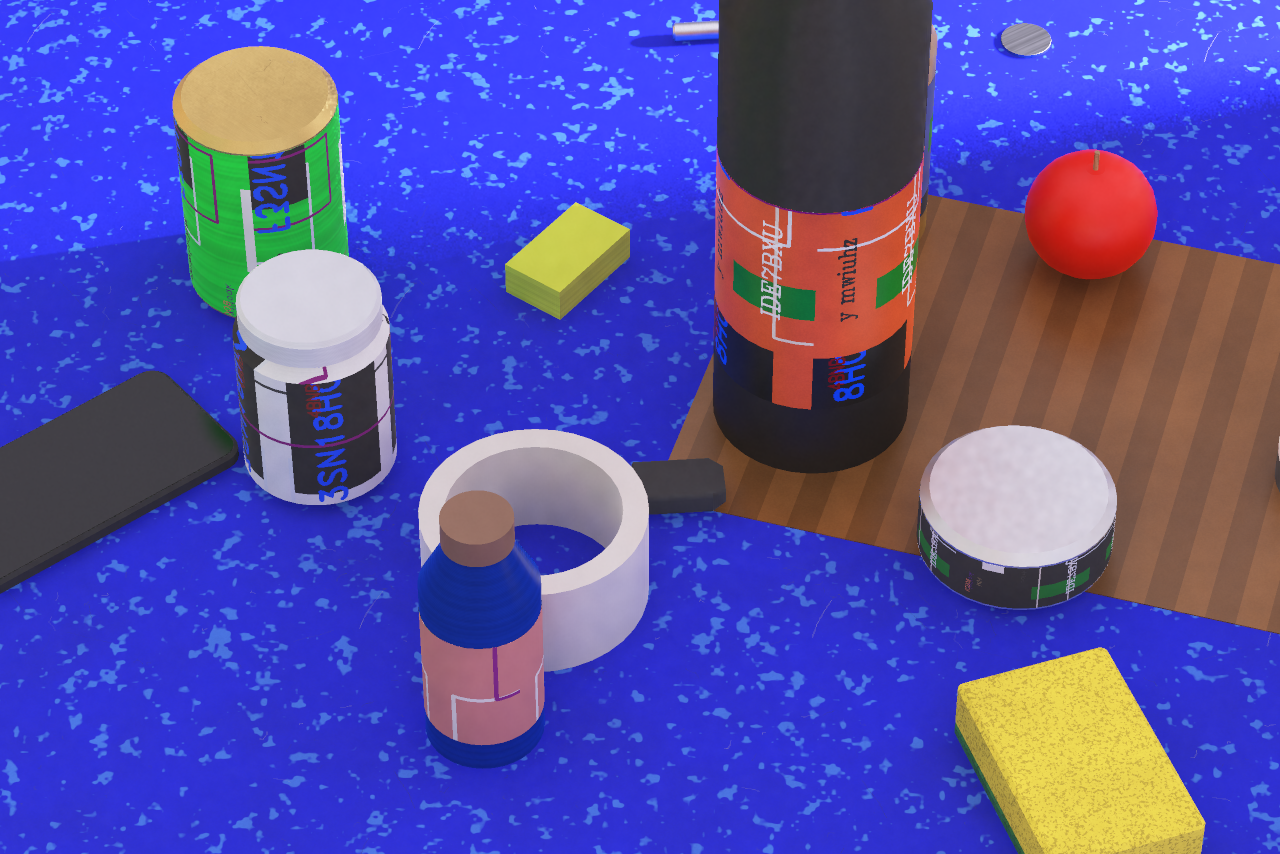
**Question:** how far the plug at pixel column 682, row 485 from the bottle at pixel column 481, row 636
[metres] A rough figure will do.
**Answer:** Approximately 0.2 metres

**Question:** Pixel column 1076, row 237: less than 1 metre from camera? Write 1 for yes and 0 for no.
**Answer:** 0

**Question:** How far is pixel column 1121, row 343 away from pixel column 178, row 457? [metres] A rough figure will do.
**Answer:** Approximately 0.4 metres

